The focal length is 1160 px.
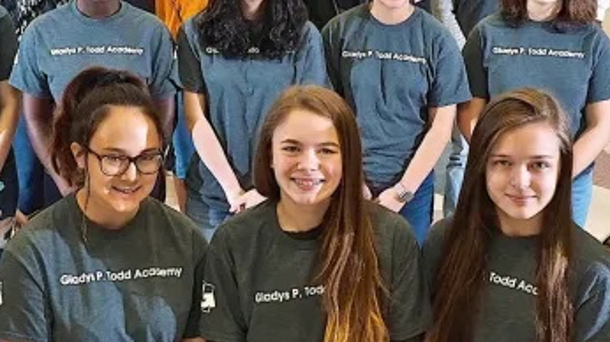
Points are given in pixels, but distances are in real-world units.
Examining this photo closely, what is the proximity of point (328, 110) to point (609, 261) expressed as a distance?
0.60 meters

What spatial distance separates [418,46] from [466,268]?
134cm

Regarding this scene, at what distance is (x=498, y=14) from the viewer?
3.64 metres

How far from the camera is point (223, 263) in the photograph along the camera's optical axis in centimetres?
224

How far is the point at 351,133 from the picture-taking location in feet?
7.31

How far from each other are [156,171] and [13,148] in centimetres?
157

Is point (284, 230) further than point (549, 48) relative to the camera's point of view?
No

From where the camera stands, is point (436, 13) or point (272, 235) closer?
point (272, 235)

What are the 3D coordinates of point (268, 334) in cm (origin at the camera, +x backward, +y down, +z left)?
(-224, 31, 7)

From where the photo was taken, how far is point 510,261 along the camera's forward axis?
7.40 feet

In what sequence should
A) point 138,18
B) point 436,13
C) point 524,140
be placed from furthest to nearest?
point 436,13 → point 138,18 → point 524,140

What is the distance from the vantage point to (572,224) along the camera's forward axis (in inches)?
88.5

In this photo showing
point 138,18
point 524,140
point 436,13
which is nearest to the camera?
point 524,140

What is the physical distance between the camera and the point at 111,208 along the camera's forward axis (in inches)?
87.0

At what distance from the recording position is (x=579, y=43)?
11.6 feet

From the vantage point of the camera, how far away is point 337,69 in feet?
11.6

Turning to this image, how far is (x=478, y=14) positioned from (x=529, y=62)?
1097mm

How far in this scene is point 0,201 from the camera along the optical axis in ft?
11.6

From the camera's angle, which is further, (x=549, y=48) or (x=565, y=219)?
(x=549, y=48)

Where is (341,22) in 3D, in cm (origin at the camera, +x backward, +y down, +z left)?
(-356, -45, -11)

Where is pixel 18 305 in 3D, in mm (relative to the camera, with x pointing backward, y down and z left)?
(-2157, 257, 543)

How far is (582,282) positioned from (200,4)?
7.19 feet

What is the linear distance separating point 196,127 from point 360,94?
0.50 m
